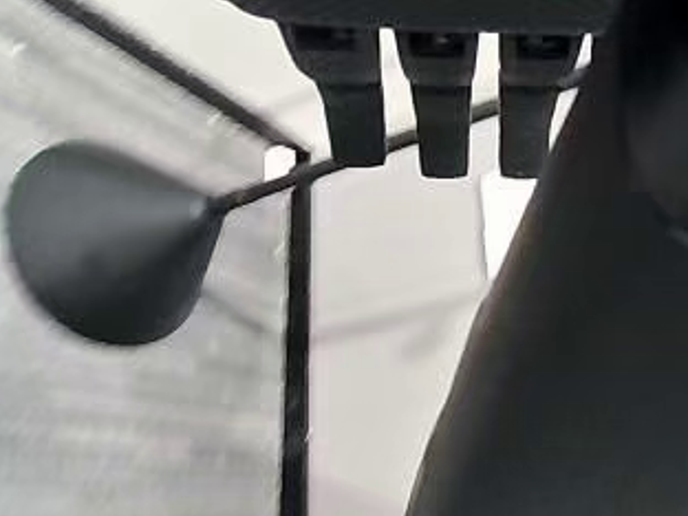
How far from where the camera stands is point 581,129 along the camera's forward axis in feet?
0.214

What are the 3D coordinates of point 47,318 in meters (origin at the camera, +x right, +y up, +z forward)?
(-0.334, -0.071, 0.889)

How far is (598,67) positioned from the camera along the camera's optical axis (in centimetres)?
6.2

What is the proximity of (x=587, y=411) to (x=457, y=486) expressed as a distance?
0.027 meters

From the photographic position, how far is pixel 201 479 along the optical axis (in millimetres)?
991

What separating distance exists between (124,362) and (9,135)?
1.025 feet

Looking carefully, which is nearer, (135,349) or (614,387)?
(614,387)

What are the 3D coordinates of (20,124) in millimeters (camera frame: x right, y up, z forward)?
(-389, 167, 953)

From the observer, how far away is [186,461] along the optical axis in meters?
0.981

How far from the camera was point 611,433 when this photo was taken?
7.6 cm

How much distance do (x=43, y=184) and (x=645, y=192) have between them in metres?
0.952

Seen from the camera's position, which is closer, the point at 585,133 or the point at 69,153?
the point at 585,133

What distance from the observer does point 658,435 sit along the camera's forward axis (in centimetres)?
7.3

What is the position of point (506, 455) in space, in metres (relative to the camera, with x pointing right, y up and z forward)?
(0.021, -0.026, 0.086)

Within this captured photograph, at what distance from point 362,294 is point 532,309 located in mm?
999

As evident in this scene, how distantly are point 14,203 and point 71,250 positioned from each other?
0.081 meters

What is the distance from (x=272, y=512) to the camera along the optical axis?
1.054 m

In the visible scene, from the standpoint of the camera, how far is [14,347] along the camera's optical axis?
2.895 feet

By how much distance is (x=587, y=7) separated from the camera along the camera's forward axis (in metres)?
0.066

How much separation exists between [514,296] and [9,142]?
970 millimetres
